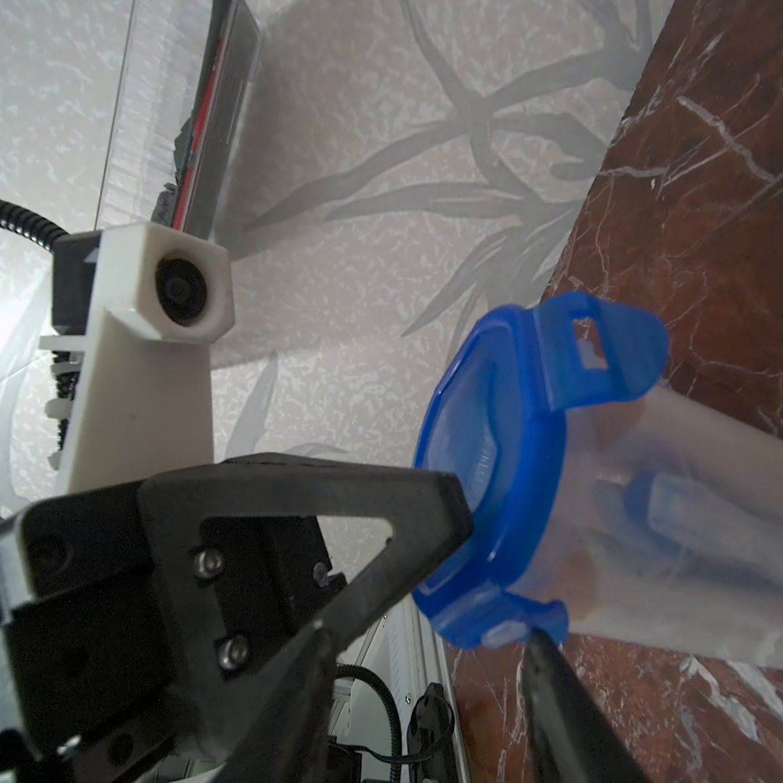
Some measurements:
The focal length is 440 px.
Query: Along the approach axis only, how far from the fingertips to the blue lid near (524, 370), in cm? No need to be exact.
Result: 3 cm
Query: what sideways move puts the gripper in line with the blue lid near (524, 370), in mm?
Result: right 21 mm
